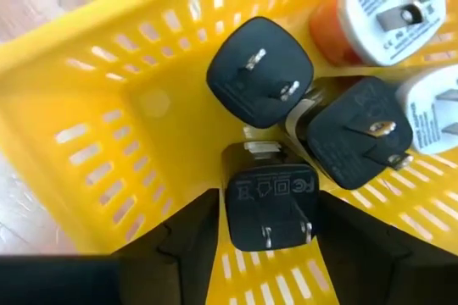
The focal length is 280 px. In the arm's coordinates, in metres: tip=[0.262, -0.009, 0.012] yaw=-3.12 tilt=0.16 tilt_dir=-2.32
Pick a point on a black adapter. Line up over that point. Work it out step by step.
Black adapter: at (268, 211)
Going straight down, the gripper lands at: (268, 200)
Offset right in the picture ~ -0.005 m
Offset up in the picture ~ 0.005 m, after correcting for the viewing angle (in raw pixels, the point is below the landing spot)
Picture right, in the arm's axes = (cos(yaw), sin(yaw)) = (cos(-3.12), sin(-3.12)) = (-1.000, -0.022)
Picture up, in the arm's axes = (-sin(yaw), cos(yaw)) = (0.022, -1.000)
Move = offset right * picture right + offset up * picture up = -0.005 * (-1.000, -0.022) + 0.005 * (0.022, -1.000) = (0.005, -0.005) m
Target = tip + move = (0.262, -0.009) + (0.005, -0.005) = (0.267, -0.014) m
Distance to move = sqrt(0.005**2 + (-0.005)**2) = 0.007 m
Lined up before the move (within 0.02 m)? 0.007 < 0.02, so yes
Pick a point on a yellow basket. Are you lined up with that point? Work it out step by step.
Yellow basket: at (97, 110)
Going straight down, the gripper lands at: (268, 200)
Offset right in the picture ~ -0.061 m
Offset up in the picture ~ 0.036 m
Picture right, in the arm's axes = (cos(yaw), sin(yaw)) = (cos(-3.12), sin(-3.12)) = (-1.000, -0.022)
Picture up, in the arm's axes = (-sin(yaw), cos(yaw)) = (0.022, -1.000)
Move = offset right * picture right + offset up * picture up = -0.061 * (-1.000, -0.022) + 0.036 * (0.022, -1.000) = (0.062, -0.035) m
Target = tip + move = (0.262, -0.009) + (0.062, -0.035) = (0.324, -0.044) m
Distance to move = sqrt(0.062**2 + (-0.035)**2) = 0.071 m
Lined up (within 0.02 m)? 0.071 >= 0.02, so no
